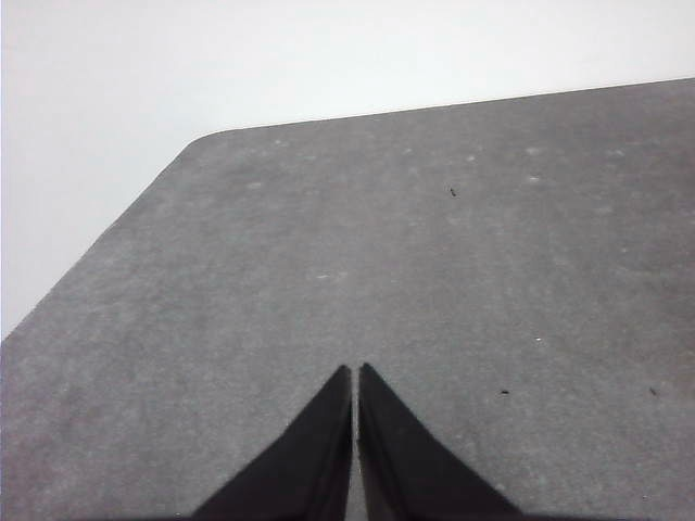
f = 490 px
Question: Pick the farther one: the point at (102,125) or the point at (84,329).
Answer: point at (102,125)

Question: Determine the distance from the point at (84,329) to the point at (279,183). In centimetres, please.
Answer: 25.4

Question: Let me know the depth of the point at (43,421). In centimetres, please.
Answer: 29.1

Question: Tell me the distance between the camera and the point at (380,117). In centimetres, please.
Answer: 69.7

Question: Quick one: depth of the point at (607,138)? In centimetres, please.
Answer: 52.9

